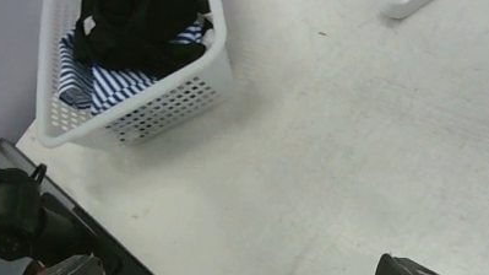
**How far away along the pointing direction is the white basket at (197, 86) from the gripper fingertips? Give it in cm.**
36.3 centimetres.

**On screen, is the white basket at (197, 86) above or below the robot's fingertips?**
Above.

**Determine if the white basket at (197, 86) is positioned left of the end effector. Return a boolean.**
true

